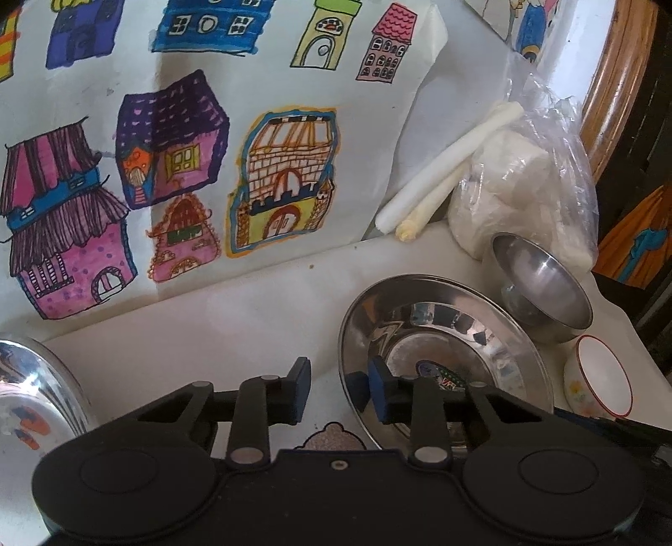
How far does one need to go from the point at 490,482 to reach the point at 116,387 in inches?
6.85

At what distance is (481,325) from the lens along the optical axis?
0.216 metres

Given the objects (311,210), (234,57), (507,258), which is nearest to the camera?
(234,57)

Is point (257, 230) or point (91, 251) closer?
point (91, 251)

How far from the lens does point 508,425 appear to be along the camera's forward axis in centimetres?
6.6

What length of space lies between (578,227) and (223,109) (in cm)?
34.5

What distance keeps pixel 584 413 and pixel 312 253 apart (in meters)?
0.267

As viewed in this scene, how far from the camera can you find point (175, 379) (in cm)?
15.0

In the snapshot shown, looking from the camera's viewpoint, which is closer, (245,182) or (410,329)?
(245,182)

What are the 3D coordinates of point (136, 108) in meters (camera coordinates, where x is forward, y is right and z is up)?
(0.102, -0.092, 0.083)

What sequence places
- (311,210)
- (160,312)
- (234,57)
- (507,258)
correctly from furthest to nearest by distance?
(507,258) → (311,210) → (160,312) → (234,57)

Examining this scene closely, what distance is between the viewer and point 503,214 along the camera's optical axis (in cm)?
28.0

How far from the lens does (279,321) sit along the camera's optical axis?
19.8 cm

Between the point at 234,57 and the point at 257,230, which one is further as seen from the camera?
the point at 257,230

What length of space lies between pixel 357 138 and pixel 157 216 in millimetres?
145

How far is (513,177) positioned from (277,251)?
229 mm

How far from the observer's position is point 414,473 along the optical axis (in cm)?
5.4

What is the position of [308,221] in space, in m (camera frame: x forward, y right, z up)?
(0.229, -0.023, 0.051)

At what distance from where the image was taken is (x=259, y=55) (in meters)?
0.123

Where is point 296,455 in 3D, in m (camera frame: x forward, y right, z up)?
(0.060, -0.009, -0.035)

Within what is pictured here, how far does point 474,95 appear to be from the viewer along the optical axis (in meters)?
0.256

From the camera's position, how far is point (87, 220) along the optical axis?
0.120 m

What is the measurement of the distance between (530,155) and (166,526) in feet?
1.112
